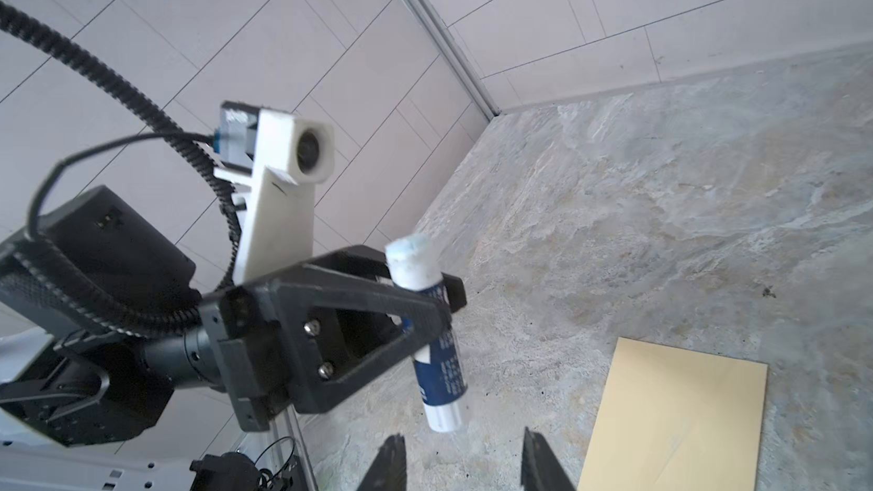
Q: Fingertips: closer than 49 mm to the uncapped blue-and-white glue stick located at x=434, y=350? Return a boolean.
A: false
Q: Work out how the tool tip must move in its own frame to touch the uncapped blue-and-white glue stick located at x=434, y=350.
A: left: 12 mm / down: 29 mm / forward: 72 mm
